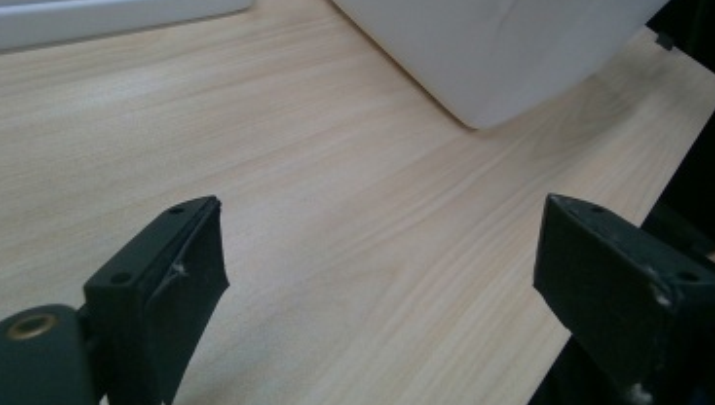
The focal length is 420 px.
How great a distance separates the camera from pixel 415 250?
0.21m

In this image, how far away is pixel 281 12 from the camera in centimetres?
29.8

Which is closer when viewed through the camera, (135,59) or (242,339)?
(242,339)

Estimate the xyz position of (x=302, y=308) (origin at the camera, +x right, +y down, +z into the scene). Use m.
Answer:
(-0.023, 0.044, 0.174)

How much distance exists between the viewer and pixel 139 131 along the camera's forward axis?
7.94 inches

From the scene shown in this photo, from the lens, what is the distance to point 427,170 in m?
0.25

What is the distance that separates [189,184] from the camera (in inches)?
7.64

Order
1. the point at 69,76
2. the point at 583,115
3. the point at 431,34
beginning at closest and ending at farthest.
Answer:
the point at 69,76 < the point at 431,34 < the point at 583,115

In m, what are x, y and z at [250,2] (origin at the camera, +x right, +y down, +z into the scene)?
(-0.074, -0.139, 0.285)

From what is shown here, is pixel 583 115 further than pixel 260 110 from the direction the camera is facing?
Yes

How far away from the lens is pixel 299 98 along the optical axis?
250 millimetres

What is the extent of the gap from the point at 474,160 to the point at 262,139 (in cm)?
13.1

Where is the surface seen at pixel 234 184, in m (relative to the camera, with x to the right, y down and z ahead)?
(-0.059, -0.009, 0.201)

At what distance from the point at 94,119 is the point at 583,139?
0.32 metres

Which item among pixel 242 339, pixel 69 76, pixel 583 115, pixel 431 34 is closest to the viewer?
pixel 242 339

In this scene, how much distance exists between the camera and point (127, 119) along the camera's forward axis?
0.667ft

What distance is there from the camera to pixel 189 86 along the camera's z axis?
22.9cm

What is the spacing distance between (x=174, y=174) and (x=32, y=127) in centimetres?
6.8

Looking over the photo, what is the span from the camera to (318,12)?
1.025ft

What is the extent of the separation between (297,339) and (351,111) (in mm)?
144

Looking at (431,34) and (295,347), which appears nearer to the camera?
(295,347)

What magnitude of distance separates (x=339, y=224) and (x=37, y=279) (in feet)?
0.41

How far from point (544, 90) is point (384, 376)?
0.22 meters
